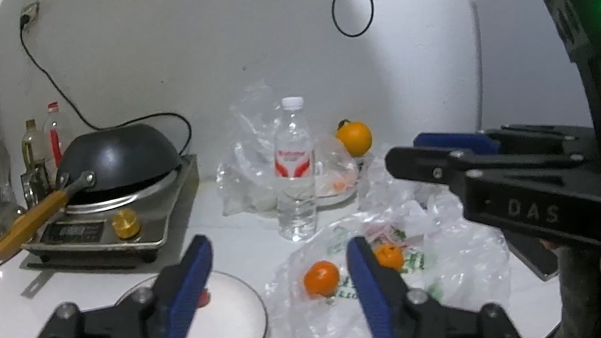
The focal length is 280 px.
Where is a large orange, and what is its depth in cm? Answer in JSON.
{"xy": [354, 138], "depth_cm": 67.5}
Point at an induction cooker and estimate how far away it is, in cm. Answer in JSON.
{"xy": [107, 229], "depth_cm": 34.7}
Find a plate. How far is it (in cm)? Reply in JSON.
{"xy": [229, 315], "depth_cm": 28.2}
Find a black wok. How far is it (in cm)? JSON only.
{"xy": [121, 156], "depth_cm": 46.5}
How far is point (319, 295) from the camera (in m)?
0.301
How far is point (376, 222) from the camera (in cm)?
37.4
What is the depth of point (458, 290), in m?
0.271
